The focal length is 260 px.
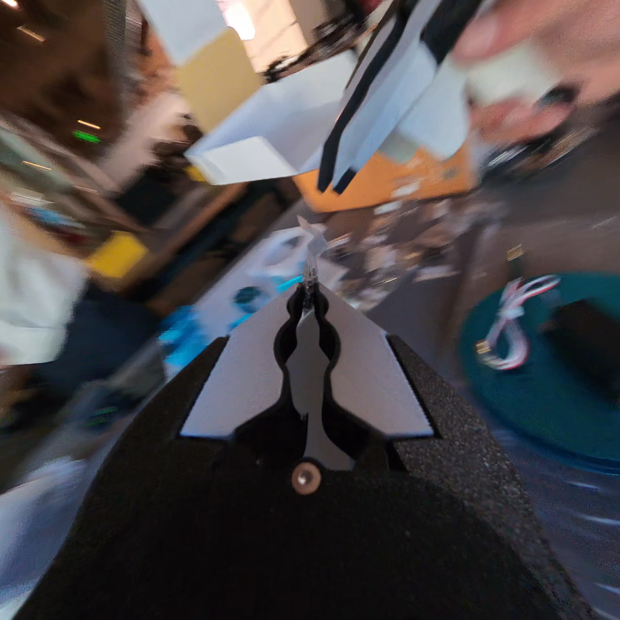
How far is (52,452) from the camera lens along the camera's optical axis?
1.619ft

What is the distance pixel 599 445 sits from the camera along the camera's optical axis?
0.125m

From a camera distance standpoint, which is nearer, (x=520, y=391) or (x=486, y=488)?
(x=486, y=488)

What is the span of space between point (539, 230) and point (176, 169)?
607.7 cm

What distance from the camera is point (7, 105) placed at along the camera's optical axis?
4409mm

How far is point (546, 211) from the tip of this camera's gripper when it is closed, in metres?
0.285

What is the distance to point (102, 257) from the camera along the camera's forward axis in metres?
1.153

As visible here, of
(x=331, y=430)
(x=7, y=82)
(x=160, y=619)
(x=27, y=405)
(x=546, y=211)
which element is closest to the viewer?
(x=160, y=619)

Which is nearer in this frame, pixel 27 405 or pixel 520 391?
pixel 520 391

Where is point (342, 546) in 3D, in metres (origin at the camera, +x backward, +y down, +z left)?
(-0.043, 0.039, -0.005)

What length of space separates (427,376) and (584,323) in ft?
0.375

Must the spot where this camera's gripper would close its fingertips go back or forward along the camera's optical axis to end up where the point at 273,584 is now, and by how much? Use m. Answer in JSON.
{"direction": "back", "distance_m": 0.113}

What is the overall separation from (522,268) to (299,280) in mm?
256

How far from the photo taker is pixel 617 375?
0.119m

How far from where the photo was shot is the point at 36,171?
4.277m

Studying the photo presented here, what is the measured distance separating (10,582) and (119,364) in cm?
51.2

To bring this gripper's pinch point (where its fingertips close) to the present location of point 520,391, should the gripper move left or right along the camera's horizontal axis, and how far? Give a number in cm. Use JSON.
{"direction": "right", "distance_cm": 12.4}

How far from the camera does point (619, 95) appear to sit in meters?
0.291

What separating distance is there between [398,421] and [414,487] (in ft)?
0.057

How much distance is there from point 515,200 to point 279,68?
5.784 m

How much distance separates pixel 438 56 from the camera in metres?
0.109

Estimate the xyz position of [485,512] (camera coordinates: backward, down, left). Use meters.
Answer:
(-0.050, 0.039, -0.034)

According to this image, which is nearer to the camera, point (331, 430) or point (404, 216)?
point (331, 430)

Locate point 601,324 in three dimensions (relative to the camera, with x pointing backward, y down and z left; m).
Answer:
(-0.127, 0.007, -0.142)

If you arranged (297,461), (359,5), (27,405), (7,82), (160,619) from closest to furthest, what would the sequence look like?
1. (160,619)
2. (297,461)
3. (27,405)
4. (359,5)
5. (7,82)

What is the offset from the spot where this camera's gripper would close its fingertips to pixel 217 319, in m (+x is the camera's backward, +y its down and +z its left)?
(-0.314, 0.032, 0.167)

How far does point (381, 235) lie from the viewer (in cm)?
38.0
